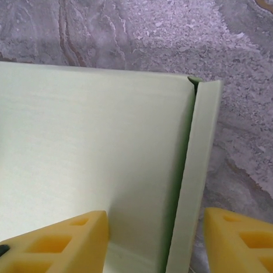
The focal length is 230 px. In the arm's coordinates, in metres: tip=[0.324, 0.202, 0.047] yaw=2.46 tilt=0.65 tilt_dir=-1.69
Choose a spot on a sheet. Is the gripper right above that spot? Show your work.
Sheet: pixel (70, 144)
Going straight down, the gripper lands at: (155, 219)
Gap right in the picture ~ -0.036 m
Gap up in the picture ~ 0.031 m
Picture right, in the arm's axes = (cos(yaw), sin(yaw)) = (cos(2.46), sin(2.46)) = (-0.777, 0.630)
Picture up, in the arm's axes = (-sin(yaw), cos(yaw)) = (-0.630, -0.777)
Move = gap right * picture right + gap up * picture up = -0.036 * (-0.777, 0.630) + 0.031 * (-0.630, -0.777) = (0.008, -0.047) m
Goal = tip + move = (0.324, 0.202) + (0.008, -0.047) = (0.332, 0.155) m
Length of the move = sqrt(0.008**2 + (-0.047)**2) = 0.048 m
Lined up (within 0.02 m)? 0.048 >= 0.02, so no
